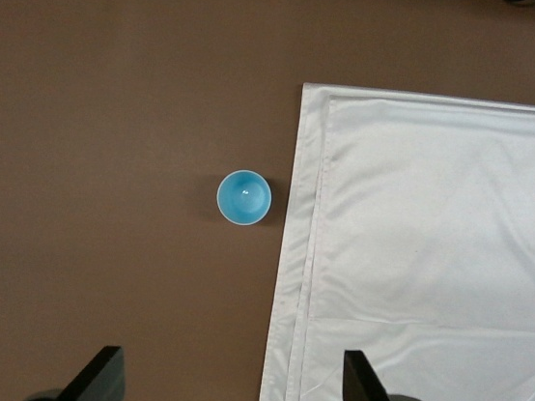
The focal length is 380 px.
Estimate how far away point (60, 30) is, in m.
0.604
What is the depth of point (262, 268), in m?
0.616
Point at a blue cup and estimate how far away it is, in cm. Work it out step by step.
Pixel: (242, 197)
Edges: (244, 170), (244, 225)
Size in pixels = 225 - 170 = 55 px
Real size ≈ 8.4 cm
Depth = focal length · real size / size in pixels = 380 · 8.4 / 55 = 58.0 cm
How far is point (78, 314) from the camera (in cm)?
63.9
